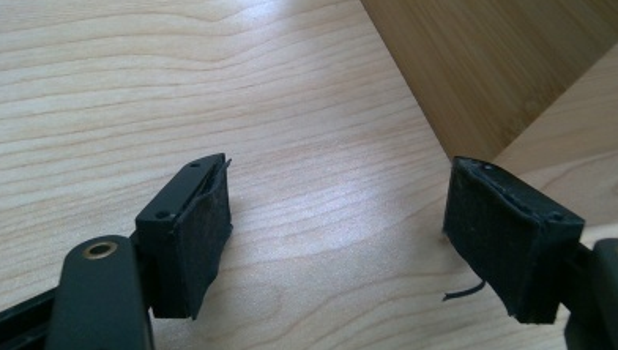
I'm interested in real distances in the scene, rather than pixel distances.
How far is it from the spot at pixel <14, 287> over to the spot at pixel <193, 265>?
0.064 metres

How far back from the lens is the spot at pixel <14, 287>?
0.092 metres

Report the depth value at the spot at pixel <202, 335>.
0.090 metres

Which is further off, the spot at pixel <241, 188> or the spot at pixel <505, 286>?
the spot at pixel <241, 188>

